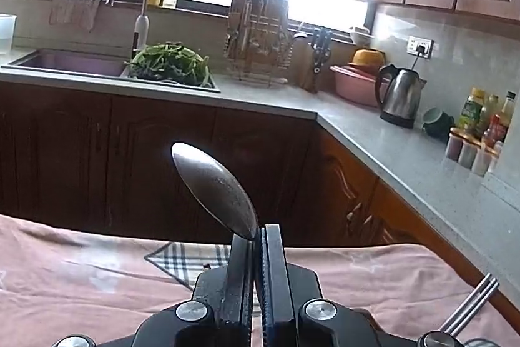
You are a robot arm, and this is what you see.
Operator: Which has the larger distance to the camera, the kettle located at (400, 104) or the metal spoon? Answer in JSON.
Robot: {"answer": "kettle"}
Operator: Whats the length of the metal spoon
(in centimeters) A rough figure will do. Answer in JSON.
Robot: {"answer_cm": 4}
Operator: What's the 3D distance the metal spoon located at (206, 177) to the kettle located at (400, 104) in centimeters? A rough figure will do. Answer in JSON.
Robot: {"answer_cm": 144}
